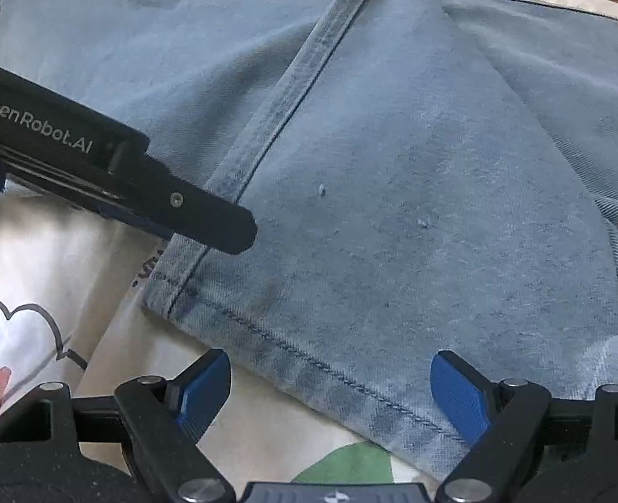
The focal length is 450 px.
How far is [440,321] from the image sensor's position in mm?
159

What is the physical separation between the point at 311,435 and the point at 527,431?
0.100 metres

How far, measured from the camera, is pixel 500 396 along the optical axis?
8.9 cm

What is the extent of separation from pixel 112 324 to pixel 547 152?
0.205 metres

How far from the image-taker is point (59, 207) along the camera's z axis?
23.4 centimetres

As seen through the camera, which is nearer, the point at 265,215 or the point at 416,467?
the point at 416,467

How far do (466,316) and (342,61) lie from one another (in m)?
0.148

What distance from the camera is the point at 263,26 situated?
28.0 centimetres

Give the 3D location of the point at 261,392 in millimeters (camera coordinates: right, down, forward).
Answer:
(-19, 53, 165)

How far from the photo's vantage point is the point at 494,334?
0.459ft

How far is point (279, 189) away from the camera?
0.197 metres

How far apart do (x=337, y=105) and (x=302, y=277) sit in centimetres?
8.9

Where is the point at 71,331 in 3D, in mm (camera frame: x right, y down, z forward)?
(-111, 37, 187)

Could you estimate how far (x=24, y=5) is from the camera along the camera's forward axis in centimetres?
36.7

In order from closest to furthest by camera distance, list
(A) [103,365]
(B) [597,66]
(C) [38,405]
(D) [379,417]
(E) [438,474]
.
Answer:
(C) [38,405] < (E) [438,474] < (D) [379,417] < (A) [103,365] < (B) [597,66]

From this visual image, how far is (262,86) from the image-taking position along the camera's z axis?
235mm

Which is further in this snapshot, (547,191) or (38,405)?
(547,191)
